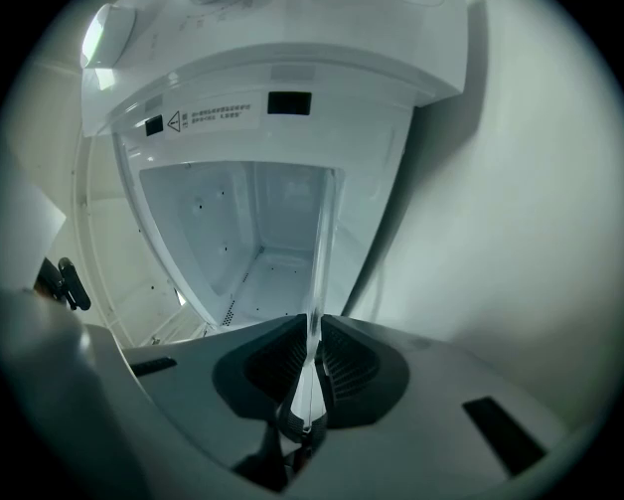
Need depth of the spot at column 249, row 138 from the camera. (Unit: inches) About 2.6 inches
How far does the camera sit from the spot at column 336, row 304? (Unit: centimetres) About 15.5 centimetres
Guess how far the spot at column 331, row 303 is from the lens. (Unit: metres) About 0.155 metres
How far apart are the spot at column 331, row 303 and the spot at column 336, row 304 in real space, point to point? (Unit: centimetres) About 0.6 centimetres
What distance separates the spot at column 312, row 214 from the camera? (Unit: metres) About 0.357 metres
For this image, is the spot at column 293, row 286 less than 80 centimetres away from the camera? Yep
